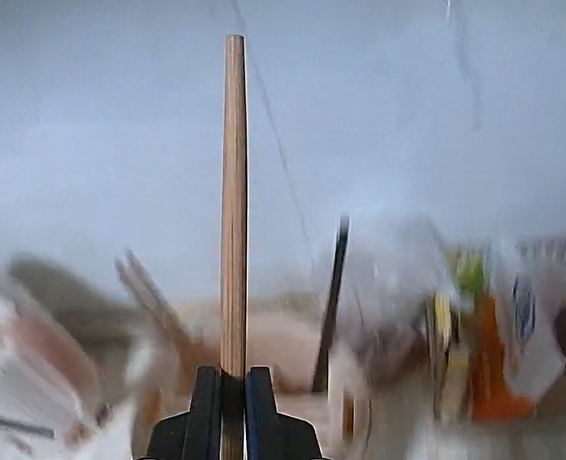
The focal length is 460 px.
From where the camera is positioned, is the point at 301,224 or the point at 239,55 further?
the point at 301,224

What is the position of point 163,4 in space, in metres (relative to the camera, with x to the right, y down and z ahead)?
(-0.078, -0.157, 0.282)

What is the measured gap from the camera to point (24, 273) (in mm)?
494

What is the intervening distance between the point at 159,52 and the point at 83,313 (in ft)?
1.219

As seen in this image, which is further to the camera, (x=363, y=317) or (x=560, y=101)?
(x=363, y=317)

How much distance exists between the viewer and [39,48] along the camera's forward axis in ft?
0.982

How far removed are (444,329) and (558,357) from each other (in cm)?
9.4

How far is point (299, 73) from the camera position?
1.042 feet

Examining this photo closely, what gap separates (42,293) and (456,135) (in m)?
0.497

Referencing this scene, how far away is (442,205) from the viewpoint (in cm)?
39.2

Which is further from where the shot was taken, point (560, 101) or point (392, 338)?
point (392, 338)

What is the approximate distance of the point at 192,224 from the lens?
0.424 m

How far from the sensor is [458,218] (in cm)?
40.1

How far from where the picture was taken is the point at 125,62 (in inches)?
12.30

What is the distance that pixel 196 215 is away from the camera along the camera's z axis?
0.417 metres

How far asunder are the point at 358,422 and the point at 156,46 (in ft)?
0.913

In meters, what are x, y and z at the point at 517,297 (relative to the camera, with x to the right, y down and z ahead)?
(0.175, 0.046, 0.306)
